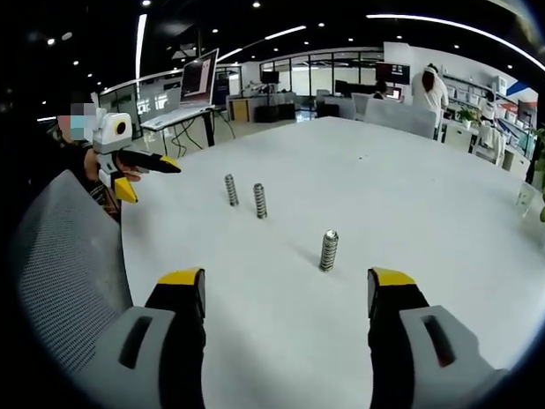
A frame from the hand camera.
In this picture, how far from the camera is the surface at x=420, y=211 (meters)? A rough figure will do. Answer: 0.30 m or so.
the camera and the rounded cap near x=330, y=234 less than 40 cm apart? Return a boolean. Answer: true
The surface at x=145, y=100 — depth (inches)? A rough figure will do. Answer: Close to 172 in.
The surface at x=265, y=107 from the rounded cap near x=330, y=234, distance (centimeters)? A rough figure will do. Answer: My estimate is 476 cm.
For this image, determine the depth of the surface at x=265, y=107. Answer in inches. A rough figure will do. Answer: Roughly 167 in from the viewpoint.
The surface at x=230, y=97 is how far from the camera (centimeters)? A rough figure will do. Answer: 478 cm, roughly.
